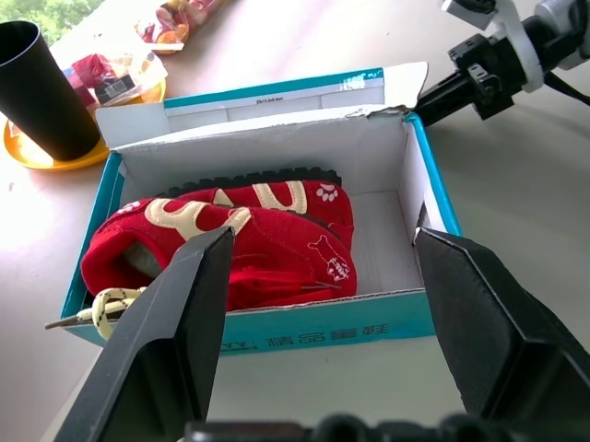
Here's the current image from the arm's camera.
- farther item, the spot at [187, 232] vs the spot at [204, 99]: the spot at [204, 99]
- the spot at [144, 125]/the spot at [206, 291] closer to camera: the spot at [206, 291]
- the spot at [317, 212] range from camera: 23.4 cm
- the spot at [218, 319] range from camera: 8.4 cm
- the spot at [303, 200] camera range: 23.4 cm
